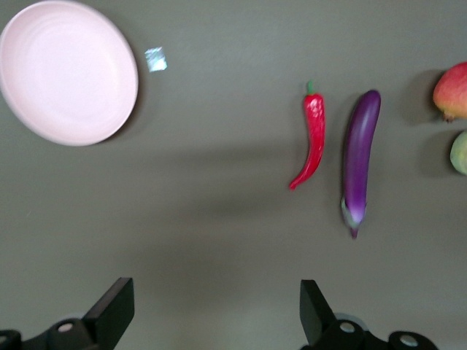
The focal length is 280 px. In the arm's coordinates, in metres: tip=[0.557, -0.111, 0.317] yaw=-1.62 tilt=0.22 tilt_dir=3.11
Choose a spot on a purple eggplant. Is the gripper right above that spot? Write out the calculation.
Purple eggplant: at (363, 118)
Going straight down, the gripper lands at: (228, 156)
Gap right in the image ~ 0.207 m
Gap up in the image ~ 0.062 m
Image right, in the arm's axes = (cos(yaw), sin(yaw)) = (cos(-1.62), sin(-1.62)) = (-0.049, -0.999)
Image up, in the arm's axes = (-sin(yaw), cos(yaw)) = (0.999, -0.049)
Move = gap right * image right + gap up * image up = 0.207 * (-0.049, -0.999) + 0.062 * (0.999, -0.049) = (0.052, -0.210) m
New position = tip + move = (0.557, -0.111) + (0.052, -0.210) = (0.609, -0.321) m
Length of the move = sqrt(0.052**2 + (-0.210)**2) = 0.216 m
Lined up (within 0.02 m)? 0.216 >= 0.02, so no
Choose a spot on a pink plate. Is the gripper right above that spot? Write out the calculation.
Pink plate: at (68, 73)
Going straight down, the gripper lands at: (228, 156)
Gap right in the image ~ -0.237 m
Gap up in the image ~ 0.139 m
Image right, in the arm's axes = (cos(yaw), sin(yaw)) = (cos(-1.62), sin(-1.62)) = (-0.049, -0.999)
Image up, in the arm's axes = (-sin(yaw), cos(yaw)) = (0.999, -0.049)
Move = gap right * image right + gap up * image up = -0.237 * (-0.049, -0.999) + 0.139 * (0.999, -0.049) = (0.150, 0.230) m
New position = tip + move = (0.557, -0.111) + (0.150, 0.230) = (0.707, 0.119) m
Length of the move = sqrt(0.150**2 + 0.230**2) = 0.275 m
Lined up (within 0.02 m)? 0.275 >= 0.02, so no
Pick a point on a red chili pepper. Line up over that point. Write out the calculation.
Red chili pepper: at (314, 102)
Going straight down, the gripper lands at: (228, 156)
Gap right in the image ~ 0.133 m
Gap up in the image ~ 0.087 m
Image right, in the arm's axes = (cos(yaw), sin(yaw)) = (cos(-1.62), sin(-1.62)) = (-0.049, -0.999)
Image up, in the arm's axes = (-sin(yaw), cos(yaw)) = (0.999, -0.049)
Move = gap right * image right + gap up * image up = 0.133 * (-0.049, -0.999) + 0.087 * (0.999, -0.049) = (0.080, -0.137) m
New position = tip + move = (0.557, -0.111) + (0.080, -0.137) = (0.637, -0.248) m
Length of the move = sqrt(0.080**2 + (-0.137)**2) = 0.159 m
Already lined up (within 0.02 m)? 0.159 >= 0.02, so no
